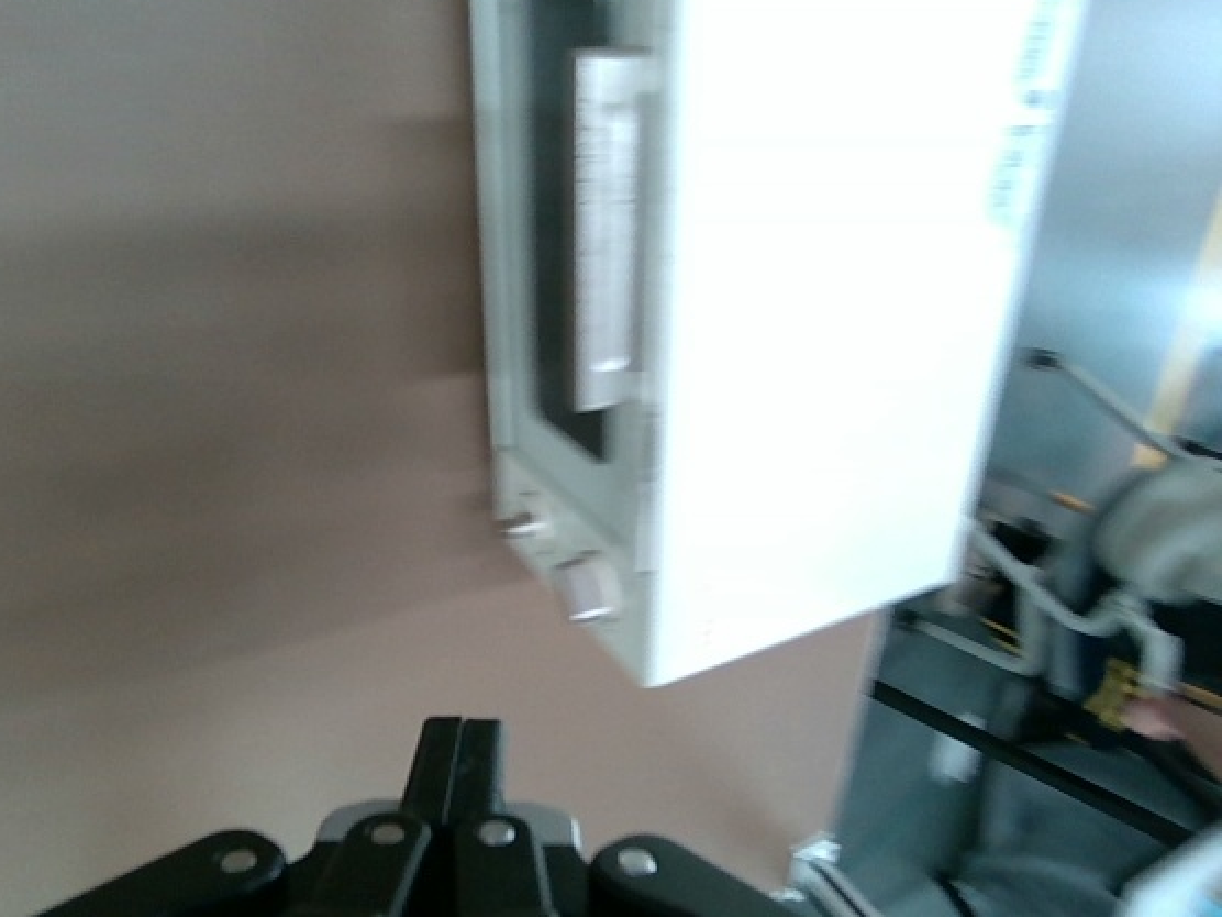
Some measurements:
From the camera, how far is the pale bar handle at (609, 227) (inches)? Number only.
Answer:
12.4
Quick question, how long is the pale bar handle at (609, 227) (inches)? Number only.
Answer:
5.2
